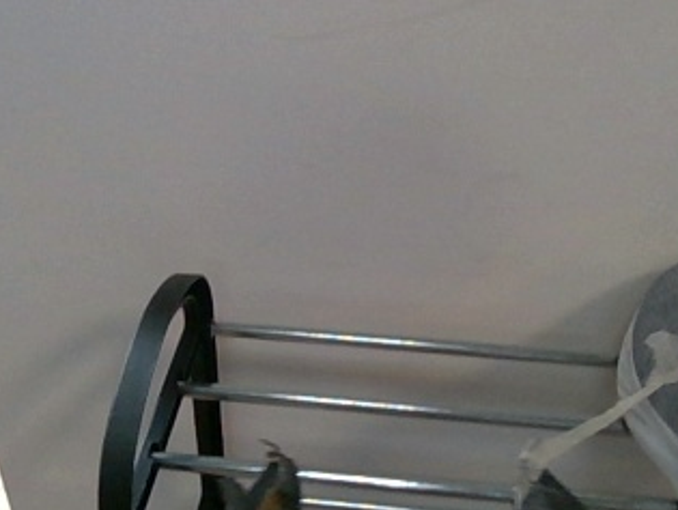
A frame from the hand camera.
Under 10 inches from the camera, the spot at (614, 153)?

No

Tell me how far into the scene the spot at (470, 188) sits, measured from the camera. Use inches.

Roughly 19.8 inches

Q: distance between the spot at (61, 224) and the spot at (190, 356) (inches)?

Roughly 4.7 inches

